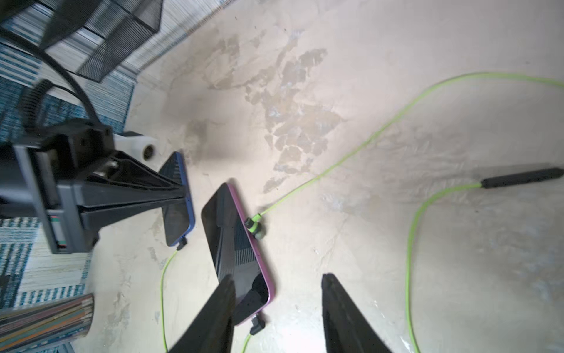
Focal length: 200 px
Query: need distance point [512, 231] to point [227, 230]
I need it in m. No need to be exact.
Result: Around 0.25 m
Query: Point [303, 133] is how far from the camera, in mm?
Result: Around 229 mm
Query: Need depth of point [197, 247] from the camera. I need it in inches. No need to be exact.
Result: Around 12 in
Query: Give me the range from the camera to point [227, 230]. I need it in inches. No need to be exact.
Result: Around 10 in
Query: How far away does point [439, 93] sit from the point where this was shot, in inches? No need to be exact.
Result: Around 6 in
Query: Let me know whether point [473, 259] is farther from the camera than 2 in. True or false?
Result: True
